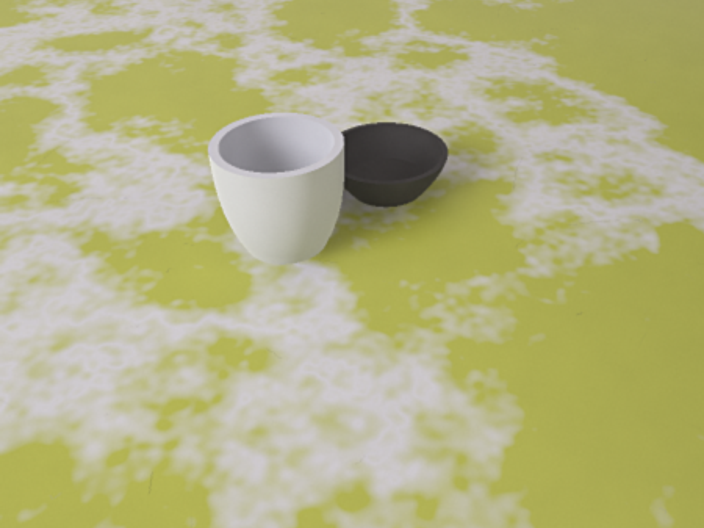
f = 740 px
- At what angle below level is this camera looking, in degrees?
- 38°
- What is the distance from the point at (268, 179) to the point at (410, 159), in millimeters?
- 116 mm
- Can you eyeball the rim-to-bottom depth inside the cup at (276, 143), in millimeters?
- 47 mm
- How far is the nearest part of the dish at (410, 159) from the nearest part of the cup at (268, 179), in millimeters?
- 8 mm
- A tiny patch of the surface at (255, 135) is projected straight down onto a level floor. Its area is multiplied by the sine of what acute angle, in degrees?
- 1°
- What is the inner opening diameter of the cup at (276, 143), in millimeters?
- 49 mm
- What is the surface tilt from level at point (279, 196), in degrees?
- 88°
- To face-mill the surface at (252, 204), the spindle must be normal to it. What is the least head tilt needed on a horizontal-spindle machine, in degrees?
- 3°
